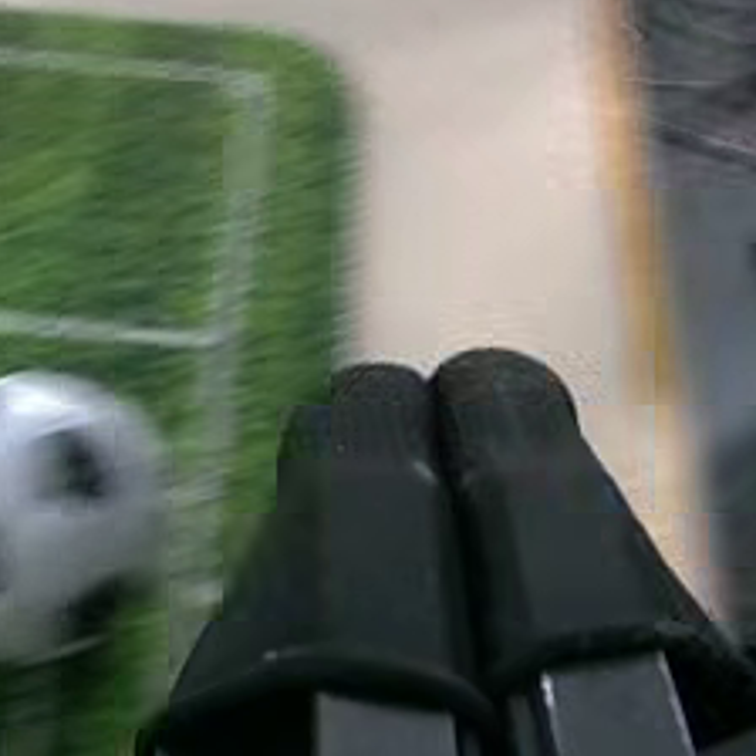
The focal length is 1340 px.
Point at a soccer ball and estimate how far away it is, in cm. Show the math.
Position in the image: (11, 511)
Endpoints: (10, 379), (10, 663)
Apparent size = 663 − 379 = 284 px
Actual size ≈ 2.4 cm
Distance = focal length × actual size ÷ apparent size = 1340 × 2.4 ÷ 284 = 11.3 cm
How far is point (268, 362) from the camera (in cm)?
14.7
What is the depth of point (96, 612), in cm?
11.4
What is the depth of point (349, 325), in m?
0.151
